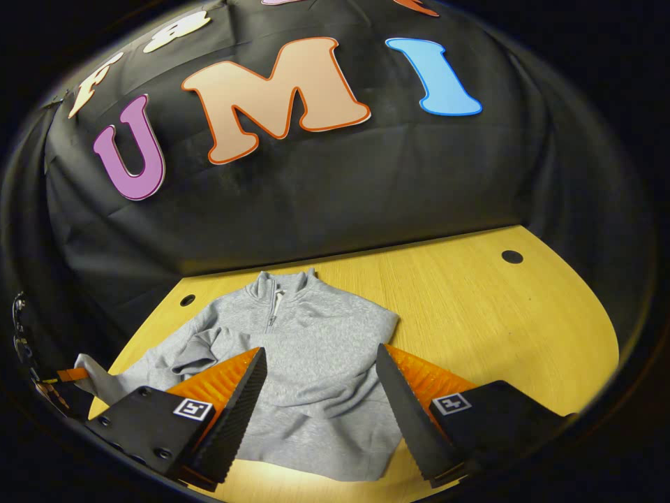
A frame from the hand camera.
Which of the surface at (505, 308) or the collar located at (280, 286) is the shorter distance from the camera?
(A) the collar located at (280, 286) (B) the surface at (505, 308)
B
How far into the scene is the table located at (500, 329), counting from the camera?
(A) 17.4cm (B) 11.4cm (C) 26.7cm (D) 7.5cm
C
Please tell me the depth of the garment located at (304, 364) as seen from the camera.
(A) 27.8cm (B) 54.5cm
A
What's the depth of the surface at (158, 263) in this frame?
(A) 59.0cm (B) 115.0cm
A
